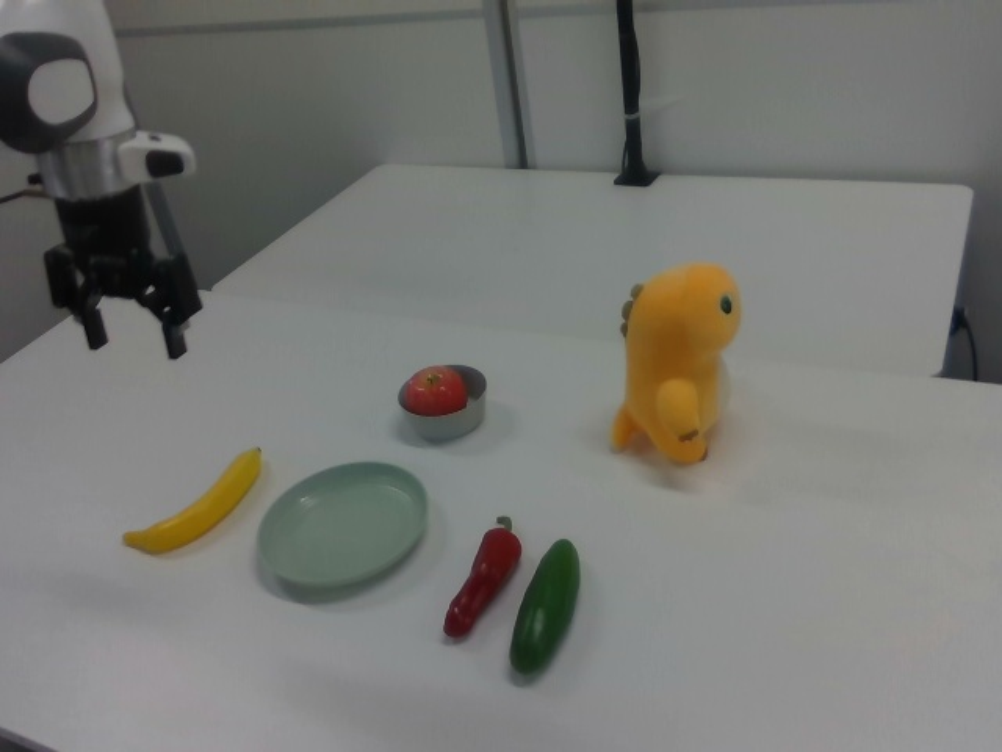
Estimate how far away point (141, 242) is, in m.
0.877
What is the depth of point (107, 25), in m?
0.804
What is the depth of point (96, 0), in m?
0.790
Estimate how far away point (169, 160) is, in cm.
85.5
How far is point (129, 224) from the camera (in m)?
0.860
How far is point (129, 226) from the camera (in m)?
0.861
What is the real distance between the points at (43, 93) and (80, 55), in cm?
5.5
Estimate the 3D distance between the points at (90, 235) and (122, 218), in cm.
3.2
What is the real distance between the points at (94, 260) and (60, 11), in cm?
22.9
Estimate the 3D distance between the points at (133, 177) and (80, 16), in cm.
13.7
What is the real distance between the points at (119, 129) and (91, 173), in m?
0.046
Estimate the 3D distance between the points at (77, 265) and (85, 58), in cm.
21.7
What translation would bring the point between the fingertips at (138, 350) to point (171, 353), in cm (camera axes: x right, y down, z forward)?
4.2, 0.4, -2.7
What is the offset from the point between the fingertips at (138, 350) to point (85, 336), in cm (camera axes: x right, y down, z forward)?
-5.4, -1.4, 0.3
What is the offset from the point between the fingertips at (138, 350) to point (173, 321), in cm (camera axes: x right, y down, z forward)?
4.8, -2.6, -4.1
